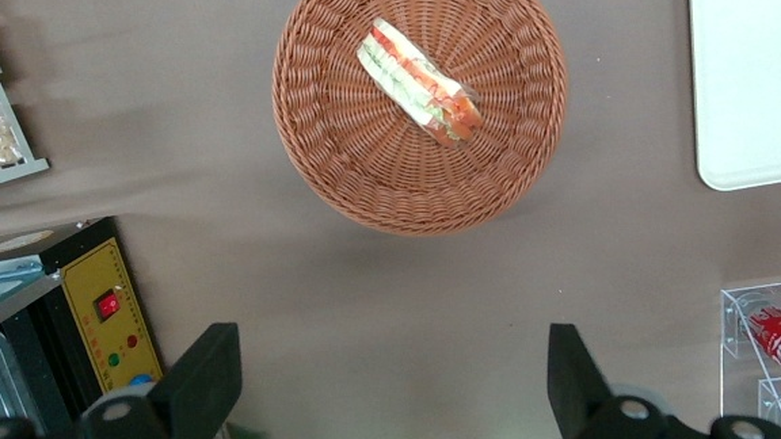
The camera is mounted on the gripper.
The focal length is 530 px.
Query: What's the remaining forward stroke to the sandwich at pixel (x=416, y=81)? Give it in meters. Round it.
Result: 0.32 meters.
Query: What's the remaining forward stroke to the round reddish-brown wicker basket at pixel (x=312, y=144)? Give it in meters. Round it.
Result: 0.40 meters.
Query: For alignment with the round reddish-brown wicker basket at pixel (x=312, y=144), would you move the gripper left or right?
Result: Left.
